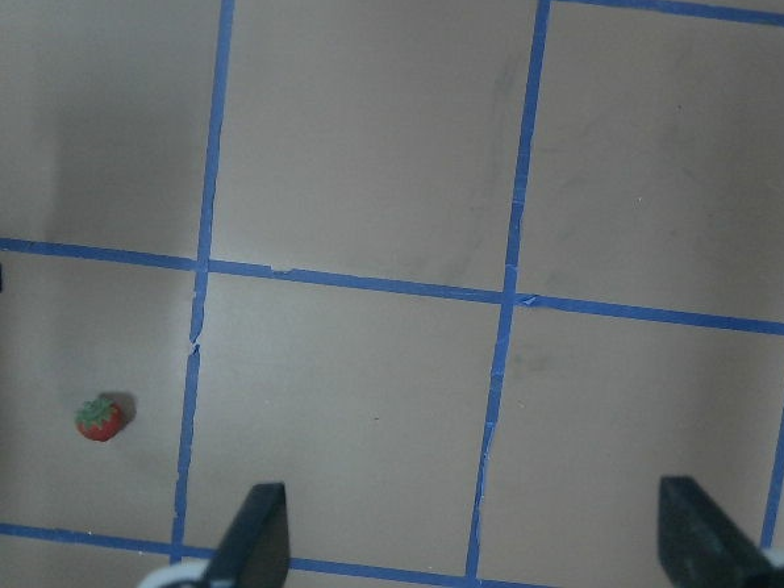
left or right the strawberry at pixel (x=98, y=417): left
the strawberry at pixel (x=98, y=417) distance along gripper axis: 29.7 cm
